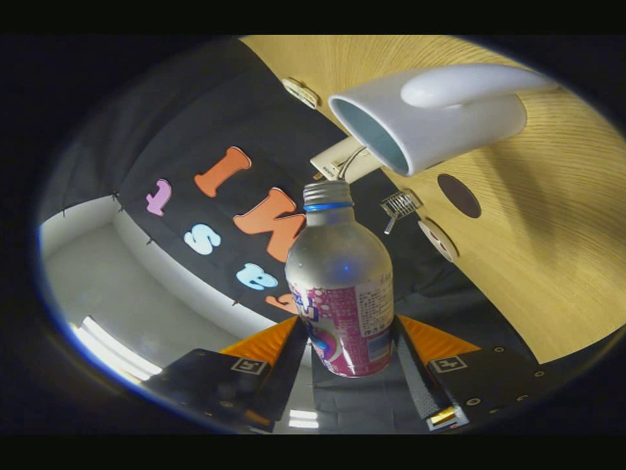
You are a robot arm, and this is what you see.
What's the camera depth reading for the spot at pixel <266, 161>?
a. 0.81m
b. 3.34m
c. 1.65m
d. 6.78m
a. 0.81m

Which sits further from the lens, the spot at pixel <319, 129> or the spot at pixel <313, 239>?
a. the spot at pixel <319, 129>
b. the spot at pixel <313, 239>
a. the spot at pixel <319, 129>

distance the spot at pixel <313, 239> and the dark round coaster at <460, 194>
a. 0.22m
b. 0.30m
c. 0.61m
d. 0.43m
b. 0.30m

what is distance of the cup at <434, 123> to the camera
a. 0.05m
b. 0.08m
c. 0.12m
b. 0.08m

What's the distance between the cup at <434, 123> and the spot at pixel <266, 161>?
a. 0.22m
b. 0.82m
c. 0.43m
b. 0.82m

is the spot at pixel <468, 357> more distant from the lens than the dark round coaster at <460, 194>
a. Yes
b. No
b. No

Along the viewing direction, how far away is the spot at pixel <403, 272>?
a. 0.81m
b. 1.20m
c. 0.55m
b. 1.20m

